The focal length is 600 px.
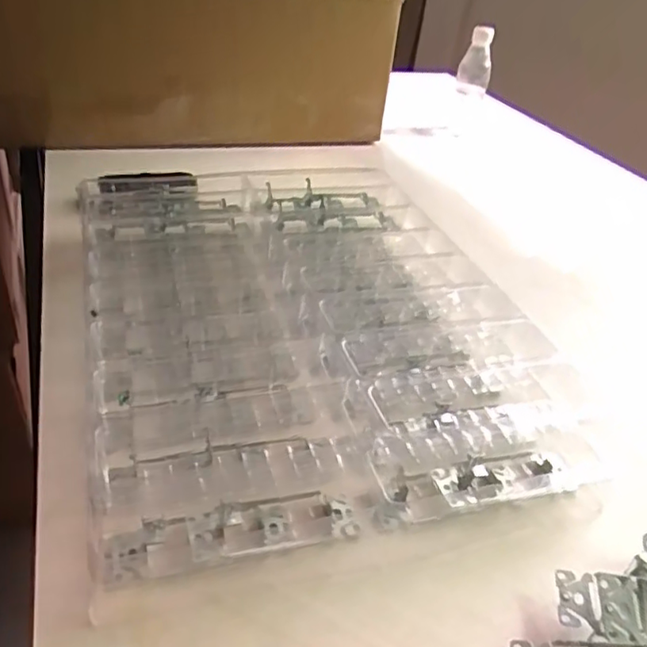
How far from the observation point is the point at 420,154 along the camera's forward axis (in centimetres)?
98.6

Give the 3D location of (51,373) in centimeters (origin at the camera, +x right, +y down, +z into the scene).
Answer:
(-20.4, 3.7, 45.0)

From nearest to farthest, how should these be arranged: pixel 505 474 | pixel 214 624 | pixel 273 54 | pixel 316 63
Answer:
pixel 214 624, pixel 505 474, pixel 273 54, pixel 316 63

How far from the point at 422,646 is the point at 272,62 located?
62.3cm

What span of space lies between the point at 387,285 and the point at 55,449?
0.310 meters

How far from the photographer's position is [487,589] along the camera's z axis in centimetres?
35.4

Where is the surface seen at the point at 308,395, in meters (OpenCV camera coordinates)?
(-0.011, 0.049, 0.413)

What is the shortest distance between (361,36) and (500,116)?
32.7 centimetres

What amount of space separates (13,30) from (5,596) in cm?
102.3

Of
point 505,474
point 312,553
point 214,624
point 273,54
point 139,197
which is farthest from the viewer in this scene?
point 273,54

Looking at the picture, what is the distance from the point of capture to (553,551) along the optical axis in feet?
1.242

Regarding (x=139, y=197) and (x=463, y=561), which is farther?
(x=139, y=197)

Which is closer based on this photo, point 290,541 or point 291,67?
point 290,541

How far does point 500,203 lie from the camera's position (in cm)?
109.4

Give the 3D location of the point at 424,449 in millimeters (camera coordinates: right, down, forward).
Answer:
(71, 89, 421)

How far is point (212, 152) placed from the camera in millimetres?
867

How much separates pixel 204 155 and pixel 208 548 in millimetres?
654

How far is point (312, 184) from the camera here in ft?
2.107

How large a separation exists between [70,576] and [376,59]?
28.94 inches

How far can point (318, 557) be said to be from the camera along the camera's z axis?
14.10 inches

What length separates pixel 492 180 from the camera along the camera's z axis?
1.060 m

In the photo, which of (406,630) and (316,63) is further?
(316,63)

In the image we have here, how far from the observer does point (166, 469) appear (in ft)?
1.232
